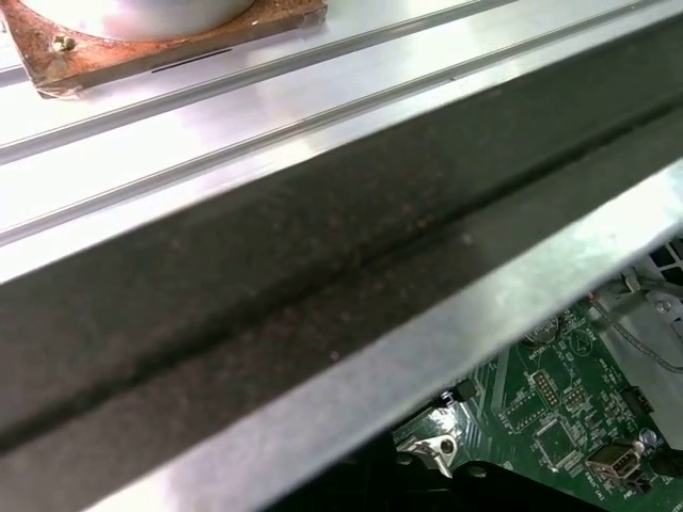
Roughly how far is the spot at 35,349 from the motherboard near 544,428 in the actual scene in m? Leave out the unit.
0.206
If you measured from the camera, would the spot at 464,65 or the motherboard near 544,428 be closer?
motherboard near 544,428
Do you think the spot at 520,380 or the spot at 35,349 is closer to the camera?
spot at 35,349
distance from camera to the spot at 57,30 in m? Leave out the unit.
0.204
Any idea how far the spot at 592,345 is from the spot at 57,30 in m? Leave out the unit.
0.302
If I drew a straight line from the spot at 21,42 to the spot at 520,380, how long would it be in m? Leave out the unit.
0.281
